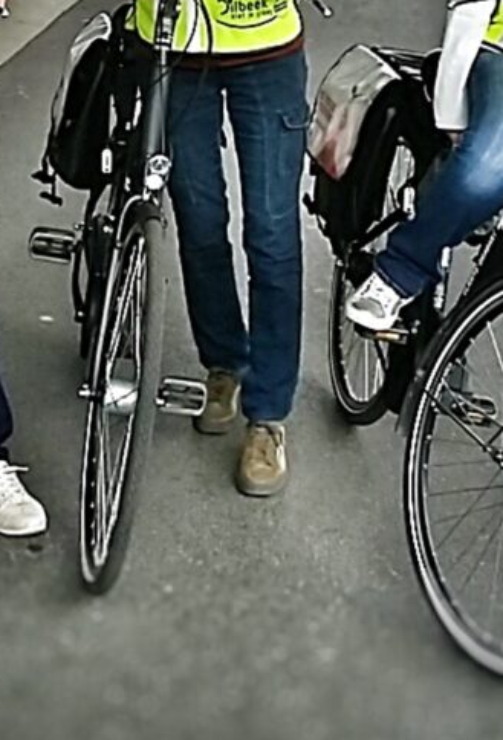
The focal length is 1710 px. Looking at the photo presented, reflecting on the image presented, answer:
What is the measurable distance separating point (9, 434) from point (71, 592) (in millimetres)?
528

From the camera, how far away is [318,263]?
19.1ft

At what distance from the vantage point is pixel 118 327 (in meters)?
3.52

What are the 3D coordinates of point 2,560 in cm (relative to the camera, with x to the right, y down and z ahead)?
(-53, 40, 363)

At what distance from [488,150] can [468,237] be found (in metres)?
0.34

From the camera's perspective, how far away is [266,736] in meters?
2.98

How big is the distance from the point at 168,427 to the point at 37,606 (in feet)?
3.26

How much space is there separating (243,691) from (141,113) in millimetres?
1225

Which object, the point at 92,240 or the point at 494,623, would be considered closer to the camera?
the point at 494,623

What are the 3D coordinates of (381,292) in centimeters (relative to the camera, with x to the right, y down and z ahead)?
(28, -17, 369)

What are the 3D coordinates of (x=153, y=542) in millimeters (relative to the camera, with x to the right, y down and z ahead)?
(-213, 372, 3746)

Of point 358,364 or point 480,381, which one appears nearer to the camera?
point 480,381

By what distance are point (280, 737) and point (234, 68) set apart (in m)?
1.48

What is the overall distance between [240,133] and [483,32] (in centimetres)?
61

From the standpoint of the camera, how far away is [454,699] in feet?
10.2

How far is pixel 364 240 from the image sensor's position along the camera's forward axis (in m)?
4.08

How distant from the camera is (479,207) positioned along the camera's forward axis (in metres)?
3.53

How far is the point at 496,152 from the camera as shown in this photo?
11.3 ft

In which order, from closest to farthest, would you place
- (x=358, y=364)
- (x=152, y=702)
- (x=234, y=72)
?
1. (x=152, y=702)
2. (x=234, y=72)
3. (x=358, y=364)

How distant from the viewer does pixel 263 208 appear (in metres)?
3.84

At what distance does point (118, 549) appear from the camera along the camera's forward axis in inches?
134

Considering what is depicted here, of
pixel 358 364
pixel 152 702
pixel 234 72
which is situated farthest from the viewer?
pixel 358 364
